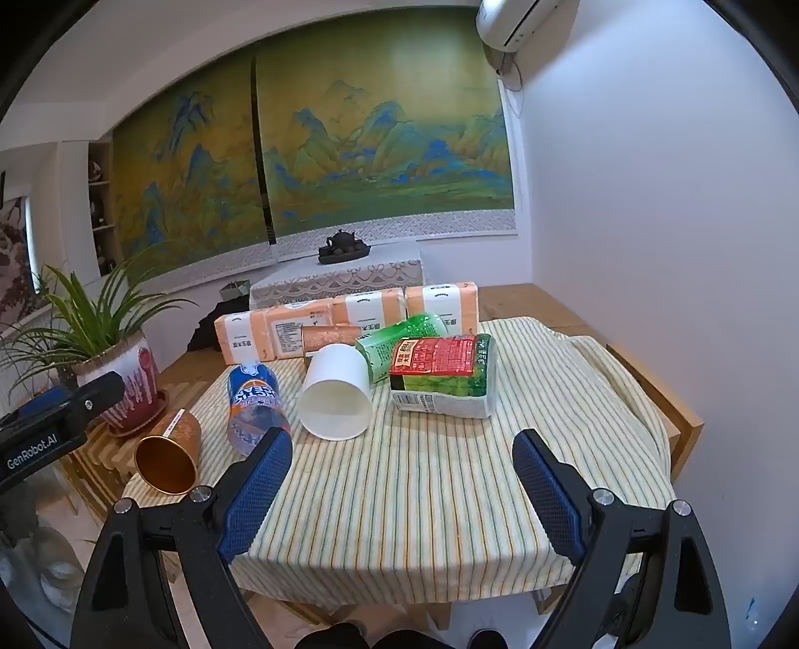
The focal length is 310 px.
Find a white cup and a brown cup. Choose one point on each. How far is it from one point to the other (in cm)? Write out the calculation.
White cup: at (334, 406), depth ≈ 29.1 cm
Brown cup: at (168, 456), depth ≈ 25.2 cm
Offset in the image plane ≈ 20.2 cm
Depth offset = 29.1 - 25.2 = 3.9 cm
Straight-line distance = √(offset in the image plane² + depth offset²) = √(20.2² + 3.9²) = 20.6 cm
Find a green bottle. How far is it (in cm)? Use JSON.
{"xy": [375, 345], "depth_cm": 38.4}
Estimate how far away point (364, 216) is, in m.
1.675
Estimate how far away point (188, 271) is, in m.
1.755
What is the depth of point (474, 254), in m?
1.753
